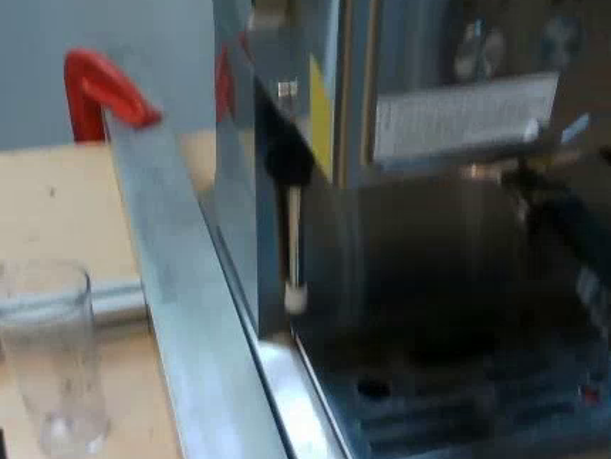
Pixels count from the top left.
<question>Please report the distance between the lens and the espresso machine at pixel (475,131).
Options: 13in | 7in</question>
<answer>13in</answer>
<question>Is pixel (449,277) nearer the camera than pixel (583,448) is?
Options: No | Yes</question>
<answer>No</answer>
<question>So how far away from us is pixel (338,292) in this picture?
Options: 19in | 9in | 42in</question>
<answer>19in</answer>
